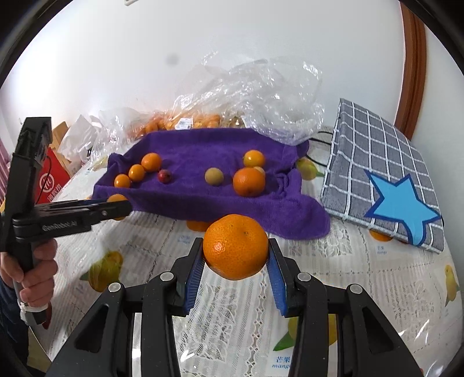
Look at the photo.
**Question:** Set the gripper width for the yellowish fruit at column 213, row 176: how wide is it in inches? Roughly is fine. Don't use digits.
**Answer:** one inch

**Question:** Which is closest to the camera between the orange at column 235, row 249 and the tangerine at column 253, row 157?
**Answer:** the orange

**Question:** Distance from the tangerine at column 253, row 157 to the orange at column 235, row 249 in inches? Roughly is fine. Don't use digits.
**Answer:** eight inches

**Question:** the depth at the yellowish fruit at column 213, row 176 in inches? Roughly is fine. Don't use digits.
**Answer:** ten inches

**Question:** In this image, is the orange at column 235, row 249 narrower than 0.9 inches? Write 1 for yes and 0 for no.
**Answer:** 0

